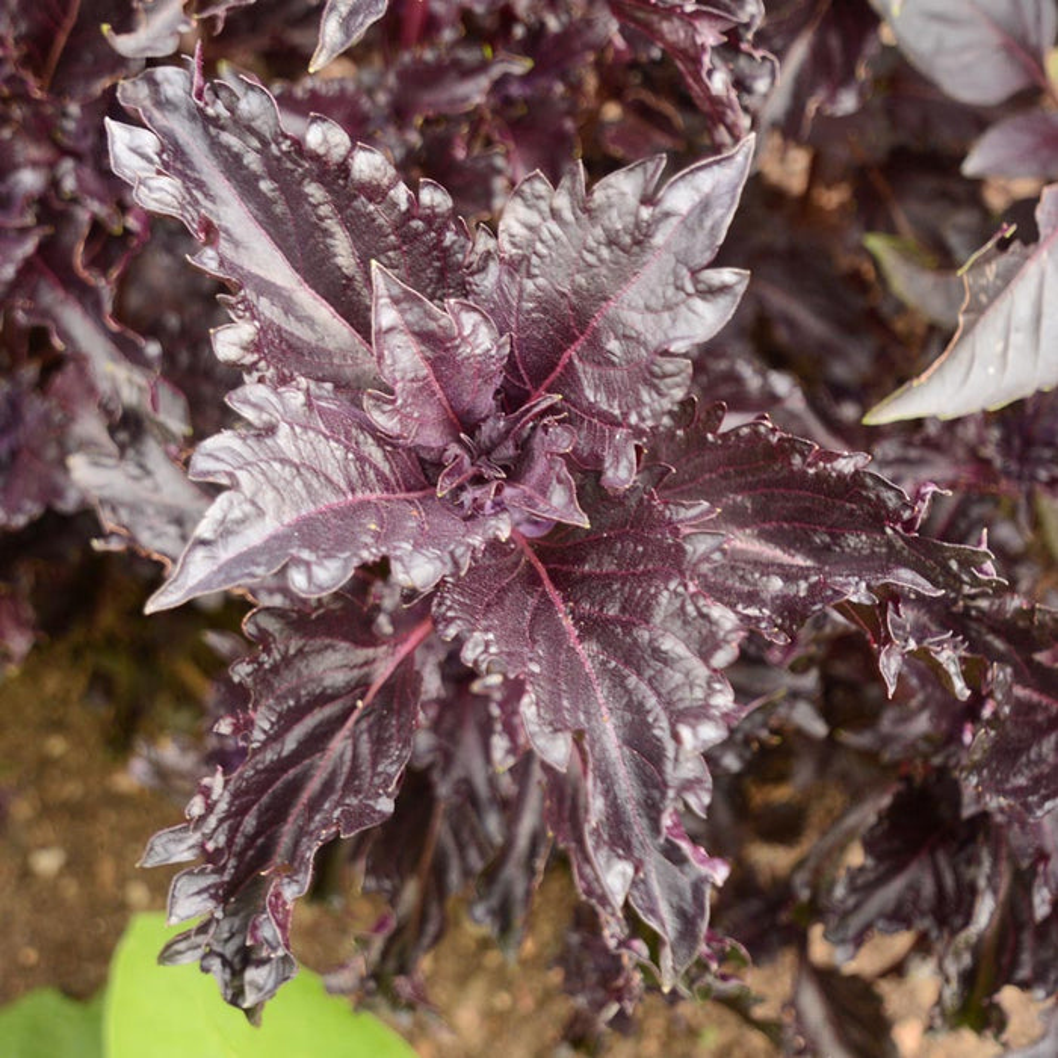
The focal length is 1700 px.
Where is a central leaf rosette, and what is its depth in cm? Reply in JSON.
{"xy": [467, 413], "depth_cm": 24.2}
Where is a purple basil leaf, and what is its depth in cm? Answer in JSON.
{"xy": [608, 702], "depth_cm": 23.0}
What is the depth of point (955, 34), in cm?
31.0
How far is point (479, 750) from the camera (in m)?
0.304
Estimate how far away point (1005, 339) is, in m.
0.272
